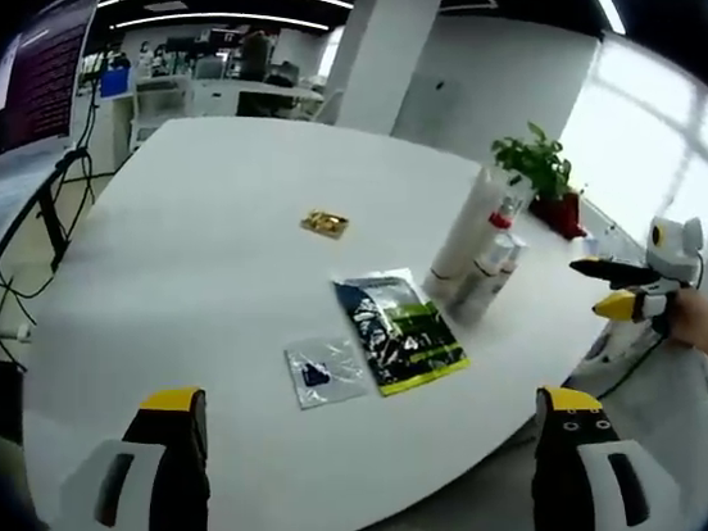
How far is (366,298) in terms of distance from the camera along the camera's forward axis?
12.38 inches

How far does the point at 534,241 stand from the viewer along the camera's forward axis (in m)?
0.677

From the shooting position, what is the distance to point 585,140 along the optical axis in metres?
1.545

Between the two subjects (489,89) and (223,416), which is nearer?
(223,416)

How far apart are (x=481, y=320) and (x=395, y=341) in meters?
0.149

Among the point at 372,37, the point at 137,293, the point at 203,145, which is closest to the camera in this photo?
the point at 137,293

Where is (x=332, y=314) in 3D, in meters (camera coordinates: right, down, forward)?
(-0.023, 0.053, 0.288)

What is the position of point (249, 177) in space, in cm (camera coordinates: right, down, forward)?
(-20.8, -17.3, 49.0)

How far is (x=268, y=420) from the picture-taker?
18.4 centimetres

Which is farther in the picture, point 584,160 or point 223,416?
point 584,160

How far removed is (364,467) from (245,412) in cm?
10.4

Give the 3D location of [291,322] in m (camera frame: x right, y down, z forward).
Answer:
(-0.063, 0.057, 0.266)

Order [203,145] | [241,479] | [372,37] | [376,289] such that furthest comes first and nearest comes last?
1. [372,37]
2. [203,145]
3. [376,289]
4. [241,479]

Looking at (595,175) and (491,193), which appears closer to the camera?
(491,193)

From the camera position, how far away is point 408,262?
40.2 cm

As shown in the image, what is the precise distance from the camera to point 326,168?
24.67 inches

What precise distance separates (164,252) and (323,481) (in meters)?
0.309

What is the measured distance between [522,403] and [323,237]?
13.73 inches

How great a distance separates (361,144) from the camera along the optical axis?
91.8 cm

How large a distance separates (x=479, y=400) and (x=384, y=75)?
3083 millimetres

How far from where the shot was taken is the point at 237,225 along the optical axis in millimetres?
365

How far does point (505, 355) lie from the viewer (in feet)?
0.979

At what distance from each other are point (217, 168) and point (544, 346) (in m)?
0.686
